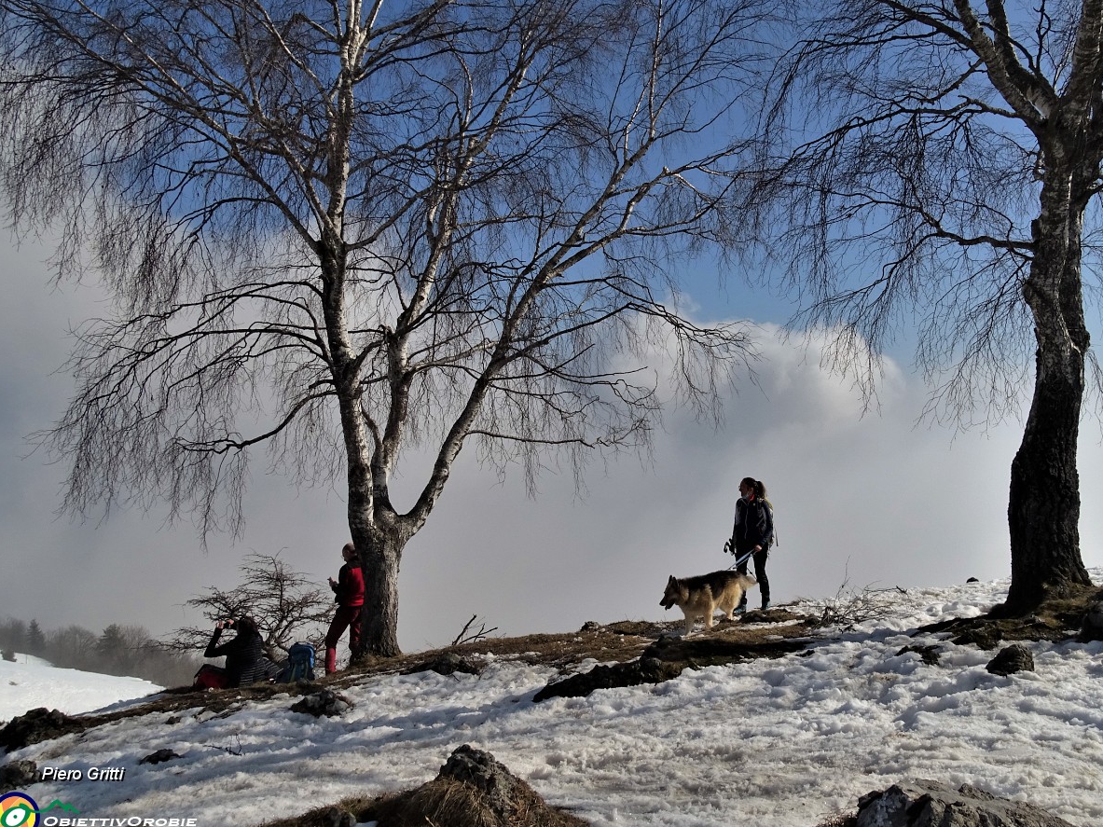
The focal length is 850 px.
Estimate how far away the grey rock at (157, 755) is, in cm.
585.9
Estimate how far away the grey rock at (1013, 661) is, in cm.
584.2
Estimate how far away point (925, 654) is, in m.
6.359
